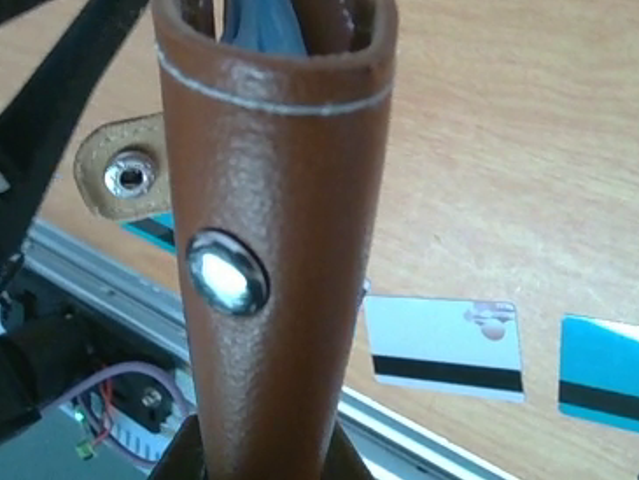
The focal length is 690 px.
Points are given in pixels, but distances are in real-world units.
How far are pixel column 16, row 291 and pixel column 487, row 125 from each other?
433 mm
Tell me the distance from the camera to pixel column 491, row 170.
339 mm
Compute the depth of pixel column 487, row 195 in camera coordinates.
344 mm
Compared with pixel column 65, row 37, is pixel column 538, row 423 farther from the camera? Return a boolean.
True
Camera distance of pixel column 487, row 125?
333 mm
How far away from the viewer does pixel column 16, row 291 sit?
579 mm
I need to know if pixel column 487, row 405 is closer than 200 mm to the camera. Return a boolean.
False
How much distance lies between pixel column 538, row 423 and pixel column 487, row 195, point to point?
121 mm
